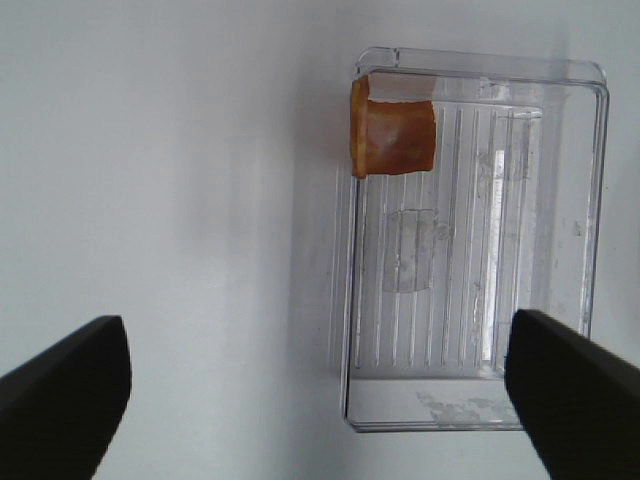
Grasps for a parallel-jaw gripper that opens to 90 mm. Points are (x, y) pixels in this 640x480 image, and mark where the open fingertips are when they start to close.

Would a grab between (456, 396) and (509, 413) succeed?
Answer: No

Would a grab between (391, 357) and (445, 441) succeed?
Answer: Yes

